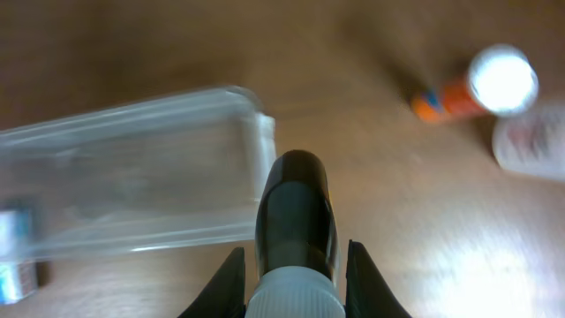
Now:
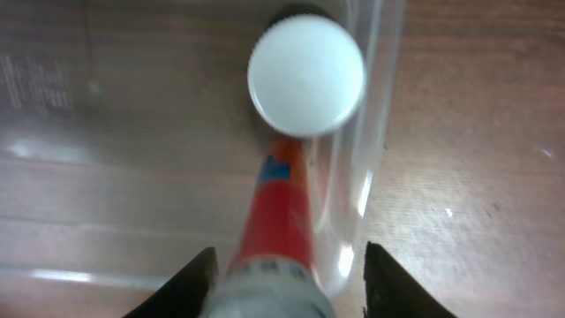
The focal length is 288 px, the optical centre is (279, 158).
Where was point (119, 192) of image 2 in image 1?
[178, 230]
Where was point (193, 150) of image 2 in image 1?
[217, 196]
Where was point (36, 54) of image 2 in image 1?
[136, 160]
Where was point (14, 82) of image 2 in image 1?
[125, 177]
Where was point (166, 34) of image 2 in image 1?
[197, 138]
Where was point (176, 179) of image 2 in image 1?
[209, 216]
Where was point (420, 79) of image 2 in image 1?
[329, 133]
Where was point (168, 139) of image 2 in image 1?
[203, 192]
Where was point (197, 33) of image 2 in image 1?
[212, 134]
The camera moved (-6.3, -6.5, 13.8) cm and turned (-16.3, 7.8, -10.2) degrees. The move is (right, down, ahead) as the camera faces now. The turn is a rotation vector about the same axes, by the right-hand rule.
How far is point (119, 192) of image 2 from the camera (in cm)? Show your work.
Match in image 1: (178, 230)
Lens distortion: small
With the camera's turn undone = (178, 230) rotated by (16.3, -7.8, 10.2) degrees = (130, 125)
Shift in y = 125 - 192 = -67 px
Pixels from centre = 125 - 158 = -33 px
Depth = (focal length * move down - pixels from centre * move ahead) / shift = (288 * (-6.5) - (-33) * 13.8) / (-67) = (-1872 - (-455.4)) / (-67) = -1416.6 / (-67) = 21.1 cm
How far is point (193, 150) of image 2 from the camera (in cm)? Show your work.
Match in image 1: (217, 196)
Lens distortion: small
With the camera's turn undone = (217, 196) rotated by (16.3, -7.8, 10.2) degrees = (175, 98)
Shift in y = 98 - 150 = -52 px
Pixels from centre = 98 - 158 = -60 px
Depth = (focal length * move down - pixels from centre * move ahead) / shift = (288 * (-6.5) - (-60) * 13.8) / (-52) = (-1872 - (-828)) / (-52) = -1044 / (-52) = 20.1 cm
